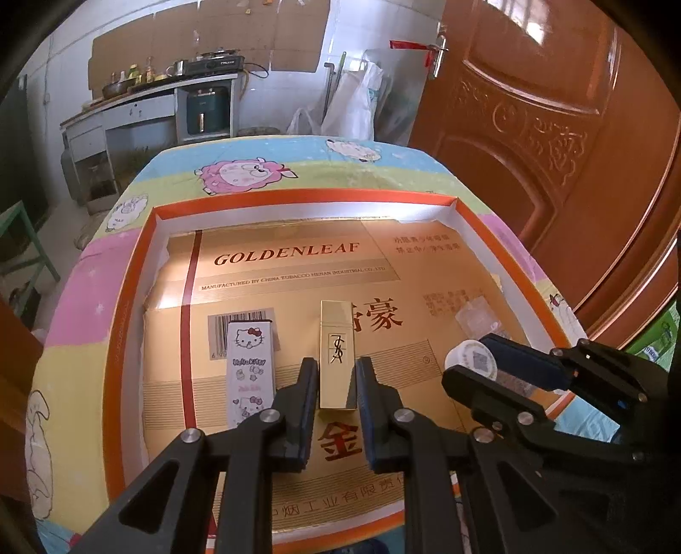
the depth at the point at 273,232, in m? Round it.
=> 0.21
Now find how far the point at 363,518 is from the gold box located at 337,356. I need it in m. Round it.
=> 0.08
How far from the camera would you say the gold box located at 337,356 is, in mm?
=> 127
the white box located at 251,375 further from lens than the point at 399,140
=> nope
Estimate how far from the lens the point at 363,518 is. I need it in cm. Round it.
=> 9
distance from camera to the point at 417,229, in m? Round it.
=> 0.24
